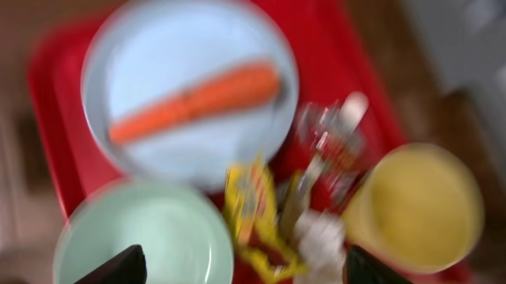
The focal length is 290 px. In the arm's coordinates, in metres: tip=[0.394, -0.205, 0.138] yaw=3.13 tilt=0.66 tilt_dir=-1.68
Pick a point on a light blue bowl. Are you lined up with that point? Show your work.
Light blue bowl: at (154, 214)
Where the gripper would land if lowered vertically: (233, 237)
Error right in the picture: about -0.064 m
Error up in the picture: about 0.015 m
Picture right, in the arm's axes = (cos(yaw), sin(yaw)) = (cos(3.13), sin(3.13)) = (-1.000, 0.012)
Picture up, in the arm's axes = (-sin(yaw), cos(yaw)) = (-0.012, -1.000)
Move = error right * picture right + error up * picture up = -0.064 * (-1.000, 0.012) + 0.015 * (-0.012, -1.000) = (0.064, -0.016) m
Goal = tip + move = (0.394, -0.205) + (0.064, -0.016) = (0.458, -0.221) m
Distance to move = sqrt(0.064^2 + (-0.016)^2) = 0.066 m
Lined up (within 0.02 m)? 0.066 >= 0.02, so no
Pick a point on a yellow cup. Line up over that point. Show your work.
Yellow cup: at (412, 216)
Where the gripper would land if lowered vertically: (233, 237)
Error right in the picture: about 0.140 m
Error up in the picture: about 0.017 m
Picture right, in the arm's axes = (cos(yaw), sin(yaw)) = (cos(3.13), sin(3.13)) = (-1.000, 0.012)
Picture up, in the arm's axes = (-sin(yaw), cos(yaw)) = (-0.012, -1.000)
Move = error right * picture right + error up * picture up = 0.140 * (-1.000, 0.012) + 0.017 * (-0.012, -1.000) = (-0.140, -0.015) m
Goal = tip + move = (0.394, -0.205) + (-0.140, -0.015) = (0.254, -0.220) m
Distance to move = sqrt((-0.140)^2 + (-0.015)^2) = 0.141 m
Lined up to begin with (within 0.02 m)? 0.141 >= 0.02, so no
